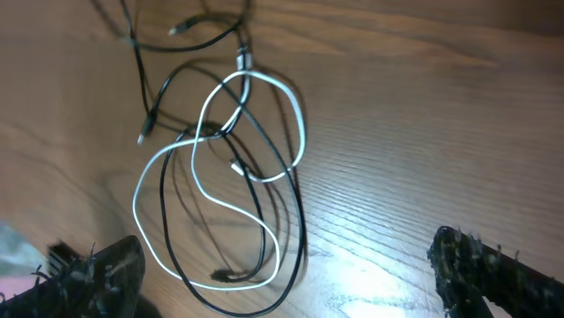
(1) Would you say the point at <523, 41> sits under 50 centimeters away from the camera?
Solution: Yes
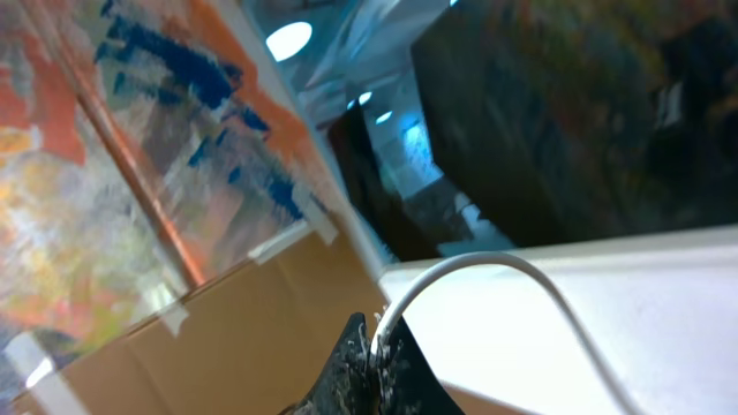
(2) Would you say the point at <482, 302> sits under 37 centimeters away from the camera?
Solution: No
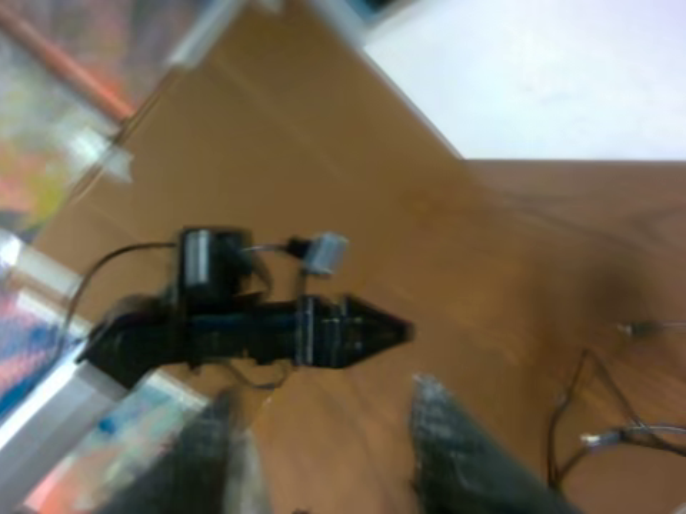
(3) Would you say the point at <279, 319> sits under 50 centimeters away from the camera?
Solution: Yes
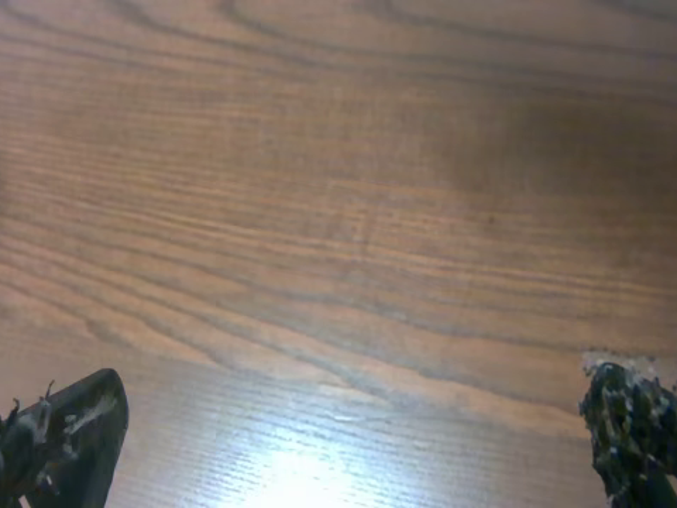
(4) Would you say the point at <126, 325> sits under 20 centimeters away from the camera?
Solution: No
